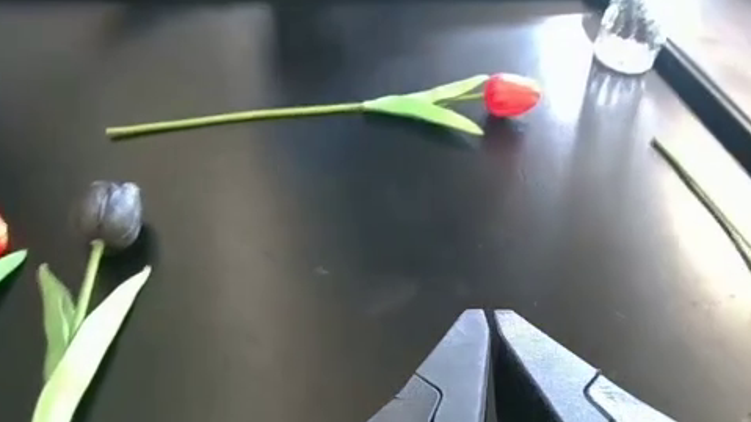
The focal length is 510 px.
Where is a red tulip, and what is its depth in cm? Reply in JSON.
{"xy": [511, 93], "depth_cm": 42.0}
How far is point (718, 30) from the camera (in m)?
2.589
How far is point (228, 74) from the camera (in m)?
0.426
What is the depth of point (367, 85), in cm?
44.4
